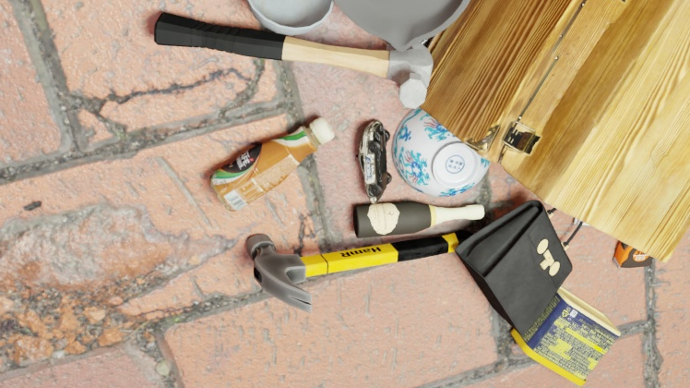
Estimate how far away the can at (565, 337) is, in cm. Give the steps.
Edge pixels: (512, 330), (584, 383)
Real size ≈ 13.9 cm
Size in pixels = sqrt((584 - 512)^2 + (383 - 330)^2) = 89 px
Focal length ≈ 850 px
Distance from the camera = focal length * real size / size in pixels = 850 * 13.9 / 89 = 132.8 cm
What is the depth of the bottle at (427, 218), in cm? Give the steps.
Edge pixels: (353, 221), (485, 211)
Real size ≈ 18.5 cm
Size in pixels = sqrt((485 - 353)^2 + (221 - 211)^2) = 132 px
Distance from the camera = focal length * real size / size in pixels = 850 * 18.5 / 132 = 119.1 cm
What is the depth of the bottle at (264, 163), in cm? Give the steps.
Edge pixels: (217, 196), (329, 124)
Real size ≈ 17.1 cm
Size in pixels = sqrt((329 - 217)^2 + (196 - 124)^2) = 133 px
Distance from the camera = focal length * real size / size in pixels = 850 * 17.1 / 133 = 109.3 cm
